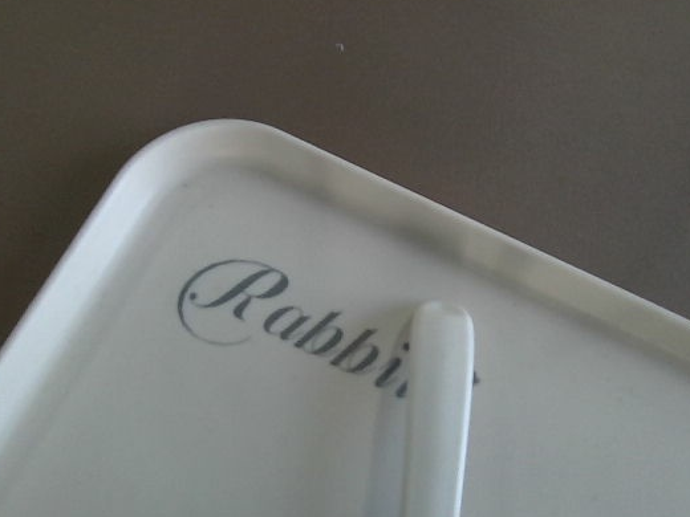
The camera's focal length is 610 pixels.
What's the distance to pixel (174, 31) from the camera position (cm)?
20.4
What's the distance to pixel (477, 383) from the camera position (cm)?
17.3
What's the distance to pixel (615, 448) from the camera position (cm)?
16.9
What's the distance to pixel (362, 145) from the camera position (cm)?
19.4
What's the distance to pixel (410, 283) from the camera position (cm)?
18.1
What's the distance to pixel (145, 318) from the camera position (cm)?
17.7
